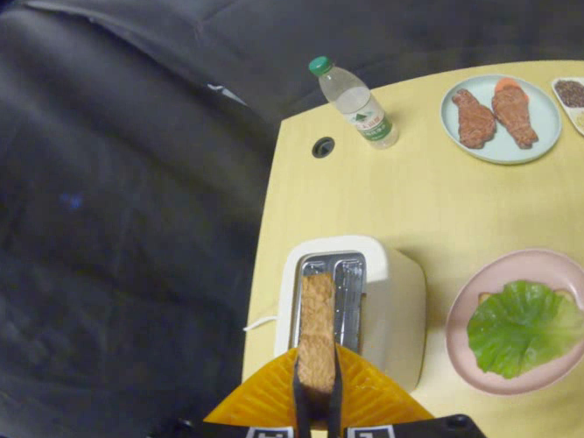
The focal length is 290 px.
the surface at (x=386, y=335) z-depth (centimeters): 20.9
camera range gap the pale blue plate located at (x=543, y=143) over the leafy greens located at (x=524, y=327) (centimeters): 7.0
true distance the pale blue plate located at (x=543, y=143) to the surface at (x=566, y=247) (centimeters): 19.2
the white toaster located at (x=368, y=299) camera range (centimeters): 22.8
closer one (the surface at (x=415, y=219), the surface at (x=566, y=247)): surface at (x=566, y=247)
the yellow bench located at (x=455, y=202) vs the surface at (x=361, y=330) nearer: surface at (x=361, y=330)
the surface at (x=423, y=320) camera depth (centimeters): 32.3
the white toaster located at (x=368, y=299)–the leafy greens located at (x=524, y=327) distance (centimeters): 21.7
